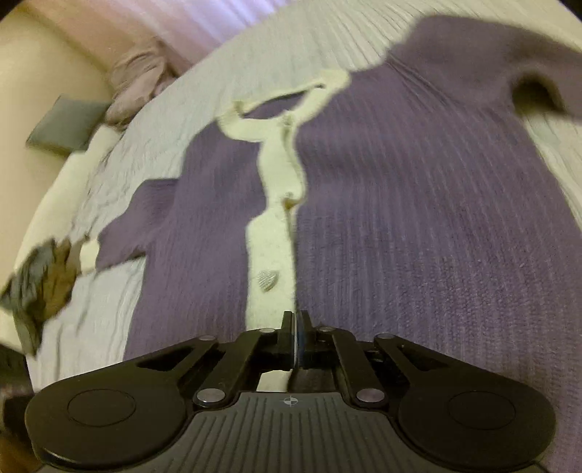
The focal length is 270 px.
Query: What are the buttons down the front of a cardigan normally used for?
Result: Fastening it closed.
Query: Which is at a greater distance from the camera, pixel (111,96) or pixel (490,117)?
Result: That's pixel (111,96).
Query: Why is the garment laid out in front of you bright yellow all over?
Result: It isn't; it's dark purple with cream trim.
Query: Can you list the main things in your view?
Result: I can see a garment spread out on a pale surface, my black gripper, and some blurry items in the background.
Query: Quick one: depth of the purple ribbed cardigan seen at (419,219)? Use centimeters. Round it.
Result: I'd estimate 16 centimetres.
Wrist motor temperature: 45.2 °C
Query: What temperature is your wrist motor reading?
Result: My wrist motor is reading 45.2 °C.
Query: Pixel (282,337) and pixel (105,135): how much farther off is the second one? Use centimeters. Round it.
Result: 106 centimetres behind.
